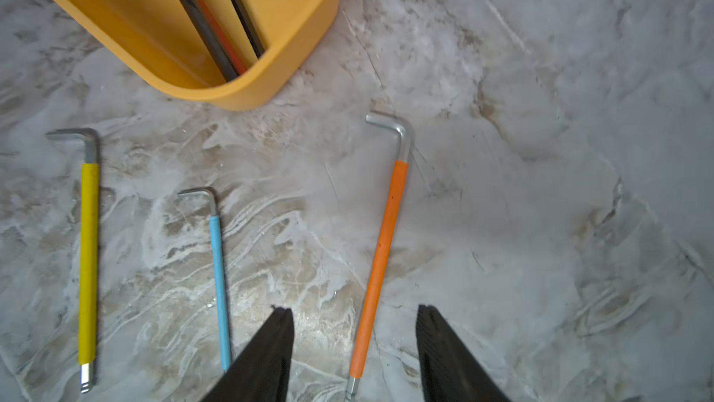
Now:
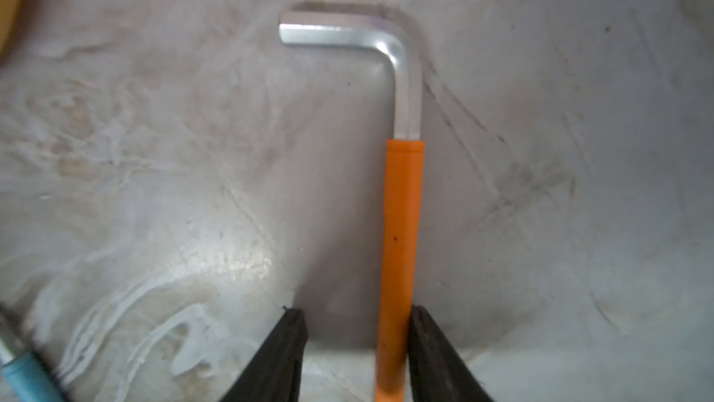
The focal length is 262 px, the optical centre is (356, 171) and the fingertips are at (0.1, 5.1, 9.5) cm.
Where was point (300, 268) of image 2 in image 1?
[344, 204]
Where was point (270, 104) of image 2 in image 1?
[348, 136]
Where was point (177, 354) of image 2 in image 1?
[279, 234]
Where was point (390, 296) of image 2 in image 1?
[388, 224]
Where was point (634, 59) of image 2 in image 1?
[484, 149]
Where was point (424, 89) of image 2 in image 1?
[410, 145]
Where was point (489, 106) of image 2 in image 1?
[429, 154]
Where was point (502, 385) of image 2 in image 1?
[428, 289]
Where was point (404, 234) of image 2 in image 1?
[397, 196]
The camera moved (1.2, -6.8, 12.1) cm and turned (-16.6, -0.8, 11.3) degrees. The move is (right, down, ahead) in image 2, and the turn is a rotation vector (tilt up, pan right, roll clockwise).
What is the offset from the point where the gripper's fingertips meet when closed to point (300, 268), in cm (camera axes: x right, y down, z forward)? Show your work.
Same point in image 1: (344, 204)
Lens distortion: small
Without the rotation = (344, 204) rotated by (16.6, 0.8, -11.3) degrees = (347, 129)
Parallax in y = 129 - 268 = -139 px
Pixels from centre = 129 - 171 = -42 px
Depth = (focal length * move down - pixels from centre * move ahead) / parallax = (262 * (-6.8) - (-42) * 12.1) / (-139) = (-1781.6 - (-508.2)) / (-139) = -1273.4 / (-139) = 9.2 cm
Right of the camera ~ -2.0 cm
Down from the camera ~ 3.1 cm
Offset = (right, down, depth) - fingertips = (-2.0, 3.1, 9.2) - (0.1, 5.1, 9.5) = (-2.1, -2.0, -0.3) cm
Is that point where the fingertips would close? no
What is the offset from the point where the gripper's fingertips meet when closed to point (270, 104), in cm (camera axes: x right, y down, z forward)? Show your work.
Same point in image 1: (348, 136)
Lens distortion: small
Without the rotation = (348, 136) rotated by (16.6, 0.8, -11.3) degrees = (336, 56)
Parallax in x = 336 - 270 = 66 px
Pixels from centre = 336 - 356 = -20 px
Depth = (focal length * move right - pixels from centre * move ahead) / parallax = (262 * 1.2 - (-20) * 12.1) / 66 = (314.4 - (-242)) / 66 = 556.4 / 66 = 8.4 cm
Right of the camera ~ -2.8 cm
Down from the camera ~ -2.0 cm
Offset = (right, down, depth) - fingertips = (-2.8, -2.0, 8.4) - (0.1, 5.1, 9.5) = (-2.9, -7.1, -1.1) cm
Is that point where the fingertips would close? no
